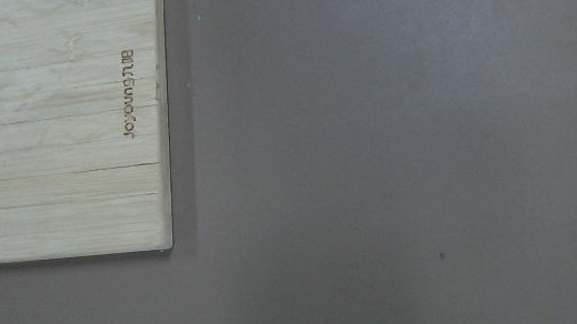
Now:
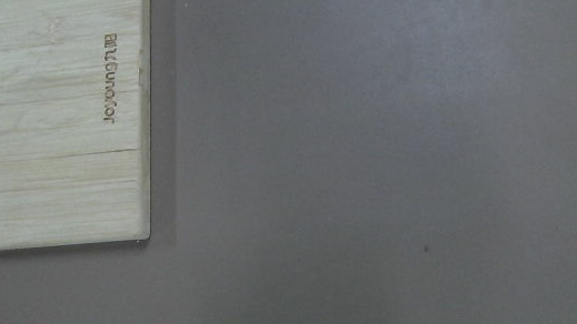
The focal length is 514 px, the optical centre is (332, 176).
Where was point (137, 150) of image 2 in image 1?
[157, 164]
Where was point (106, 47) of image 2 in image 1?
[123, 62]
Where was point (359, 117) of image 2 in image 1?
[373, 126]
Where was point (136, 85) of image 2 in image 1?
[153, 100]
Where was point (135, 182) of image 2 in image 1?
[156, 195]
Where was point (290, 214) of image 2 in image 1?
[307, 223]
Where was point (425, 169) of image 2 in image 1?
[439, 177]
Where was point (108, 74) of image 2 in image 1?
[126, 90]
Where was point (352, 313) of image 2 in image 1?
[370, 319]
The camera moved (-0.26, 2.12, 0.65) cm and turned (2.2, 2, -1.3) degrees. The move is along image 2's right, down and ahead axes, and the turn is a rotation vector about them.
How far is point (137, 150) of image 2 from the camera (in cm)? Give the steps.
In image 1: (157, 164)
Lens distortion: small
With the camera's turn undone = (157, 164) rotated by (-2.2, -2, 1.3) degrees = (137, 179)
Disparity in y = 179 − 150 = 29 px
Pixels from centre = 179 − 176 = 3 px
Depth = (focal length × move down − pixels from centre × move ahead) / disparity = (514 × 2.12 − 3 × 0.65) / 29 = (1089.68 − 1.95) / 29 = 1087.73 / 29 = 37.5 cm
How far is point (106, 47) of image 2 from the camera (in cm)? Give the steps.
In image 1: (123, 62)
Lens distortion: small
With the camera's turn undone = (123, 62) rotated by (-2.2, -2, 1.3) degrees = (106, 76)
Disparity in y = 76 − 47 = 29 px
Pixels from centre = 76 − 176 = -100 px
Depth = (focal length × move down − pixels from centre × move ahead) / disparity = (514 × 2.12 − (-100) × 0.65) / 29 = (1089.68 − (-65)) / 29 = 1154.68 / 29 = 39.8 cm
